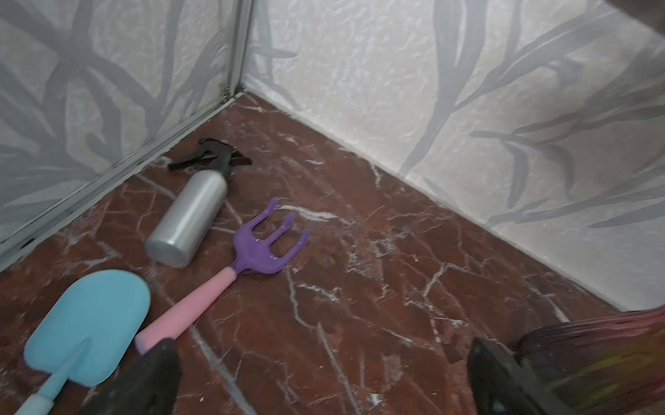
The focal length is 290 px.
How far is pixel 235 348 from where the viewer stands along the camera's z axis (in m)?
0.30

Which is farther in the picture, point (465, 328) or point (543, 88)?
point (543, 88)

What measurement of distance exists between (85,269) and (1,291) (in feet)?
0.19

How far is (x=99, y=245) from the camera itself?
11.84 inches

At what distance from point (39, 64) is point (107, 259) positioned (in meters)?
0.19

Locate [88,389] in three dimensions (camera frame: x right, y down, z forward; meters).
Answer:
(-0.197, 0.137, 0.238)

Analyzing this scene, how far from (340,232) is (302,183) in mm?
98

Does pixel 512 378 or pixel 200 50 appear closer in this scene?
pixel 512 378

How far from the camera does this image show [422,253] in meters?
0.48

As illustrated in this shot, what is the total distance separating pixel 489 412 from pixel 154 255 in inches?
12.40

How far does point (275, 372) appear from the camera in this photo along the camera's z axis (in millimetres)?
302

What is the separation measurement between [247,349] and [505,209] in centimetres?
53.5

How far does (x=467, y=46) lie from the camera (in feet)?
1.47

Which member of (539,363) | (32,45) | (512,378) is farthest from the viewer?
(539,363)

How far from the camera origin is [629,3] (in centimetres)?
37.0

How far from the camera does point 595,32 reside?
0.40m

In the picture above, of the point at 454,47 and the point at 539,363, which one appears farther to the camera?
the point at 454,47

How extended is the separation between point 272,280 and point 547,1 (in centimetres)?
50.0

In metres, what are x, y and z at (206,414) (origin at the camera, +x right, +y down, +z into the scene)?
(-0.110, 0.168, 0.262)

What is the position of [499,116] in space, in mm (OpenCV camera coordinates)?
(281, -145, 496)

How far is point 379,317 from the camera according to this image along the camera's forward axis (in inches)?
15.12

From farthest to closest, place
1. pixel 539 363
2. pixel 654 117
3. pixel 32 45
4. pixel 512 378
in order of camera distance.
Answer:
pixel 654 117
pixel 539 363
pixel 32 45
pixel 512 378

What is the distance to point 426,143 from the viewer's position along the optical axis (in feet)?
1.84
